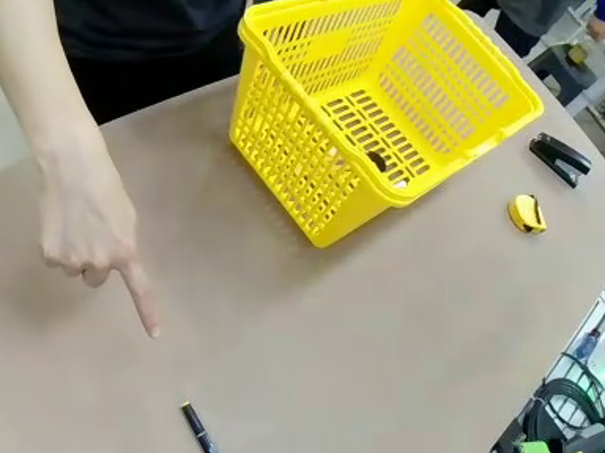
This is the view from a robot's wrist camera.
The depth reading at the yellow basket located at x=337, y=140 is 51.4 cm.
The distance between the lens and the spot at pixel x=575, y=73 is 237.6 cm.
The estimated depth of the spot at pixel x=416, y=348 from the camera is 67.3 cm.
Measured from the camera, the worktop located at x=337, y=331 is 64.1 cm away.
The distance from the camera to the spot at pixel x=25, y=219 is 55.8 cm.
